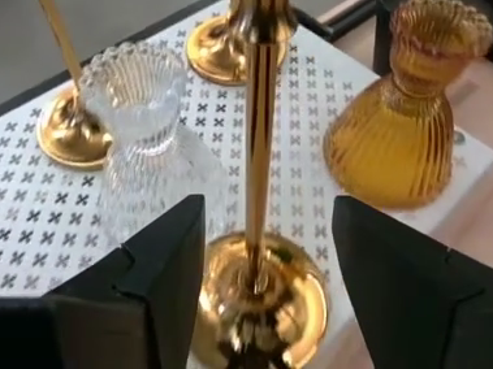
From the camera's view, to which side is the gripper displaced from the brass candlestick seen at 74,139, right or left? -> right
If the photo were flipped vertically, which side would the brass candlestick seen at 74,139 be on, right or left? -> left
